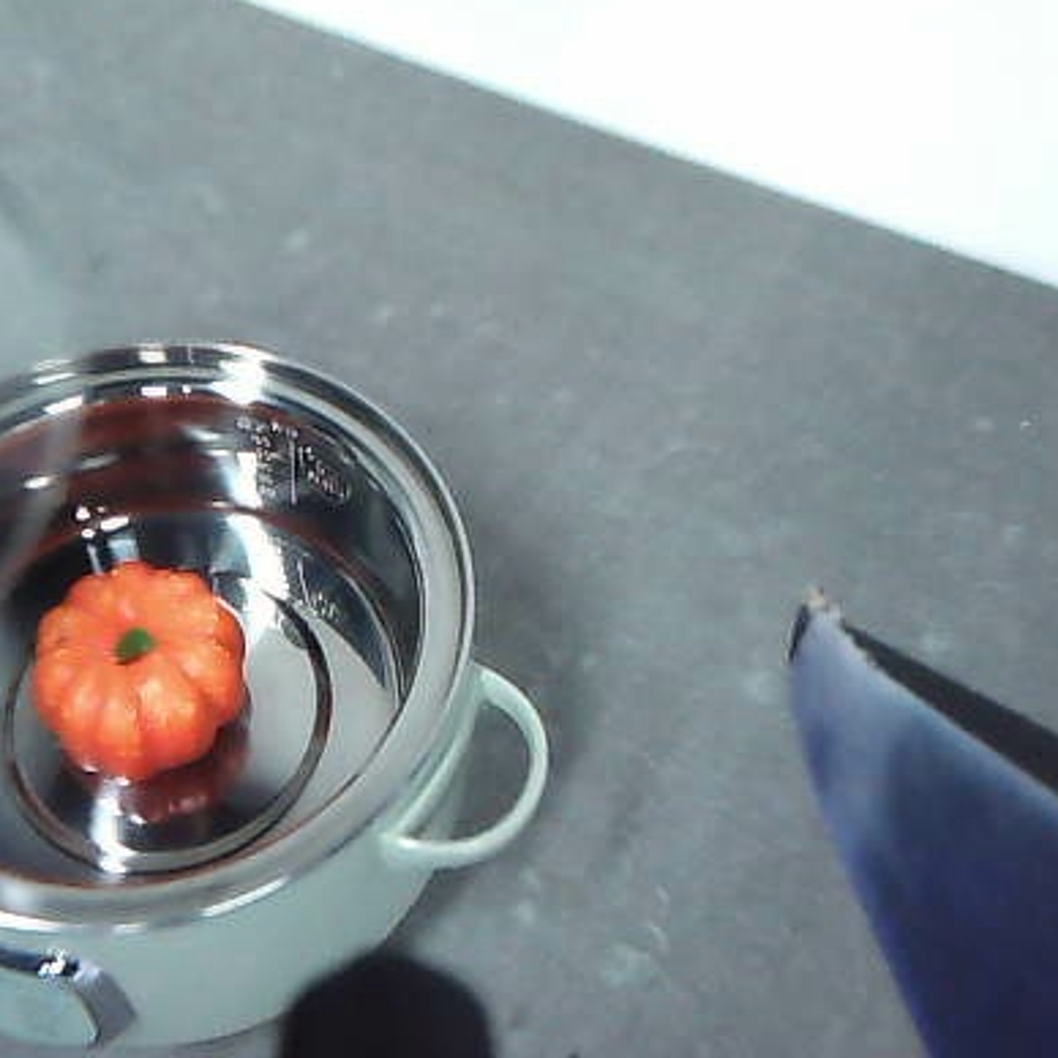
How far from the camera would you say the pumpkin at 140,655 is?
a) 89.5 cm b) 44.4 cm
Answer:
b
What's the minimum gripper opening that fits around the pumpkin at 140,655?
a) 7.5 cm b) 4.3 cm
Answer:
a
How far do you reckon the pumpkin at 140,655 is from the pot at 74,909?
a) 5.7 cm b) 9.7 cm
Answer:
b
